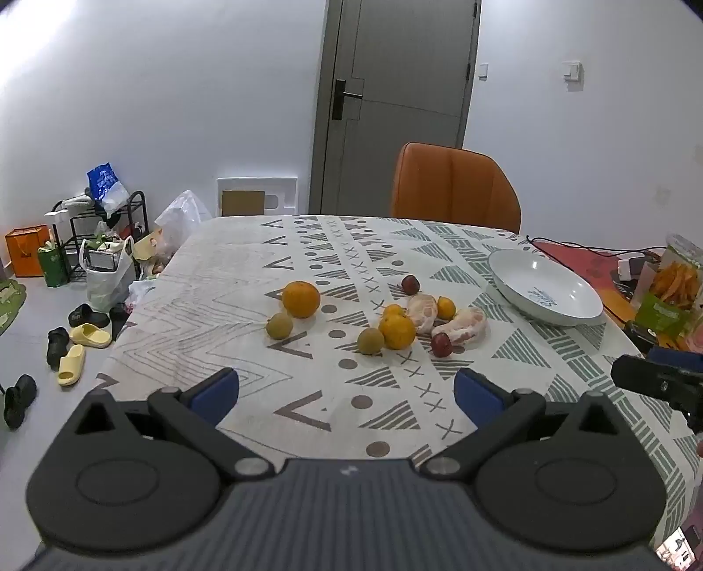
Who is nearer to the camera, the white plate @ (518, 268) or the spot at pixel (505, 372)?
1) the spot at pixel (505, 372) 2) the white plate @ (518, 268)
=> 1
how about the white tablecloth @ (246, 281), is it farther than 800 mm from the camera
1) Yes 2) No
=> 2
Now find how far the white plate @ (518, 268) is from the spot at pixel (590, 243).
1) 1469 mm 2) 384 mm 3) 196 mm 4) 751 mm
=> 4
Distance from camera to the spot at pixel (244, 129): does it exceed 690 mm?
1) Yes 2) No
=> 1
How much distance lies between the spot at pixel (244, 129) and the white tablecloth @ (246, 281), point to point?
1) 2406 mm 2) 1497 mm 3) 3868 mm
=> 2
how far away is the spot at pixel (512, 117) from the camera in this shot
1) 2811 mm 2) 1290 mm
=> 2
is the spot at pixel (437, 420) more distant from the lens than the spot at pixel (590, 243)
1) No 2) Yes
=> 1
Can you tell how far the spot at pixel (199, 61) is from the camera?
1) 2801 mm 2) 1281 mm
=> 2
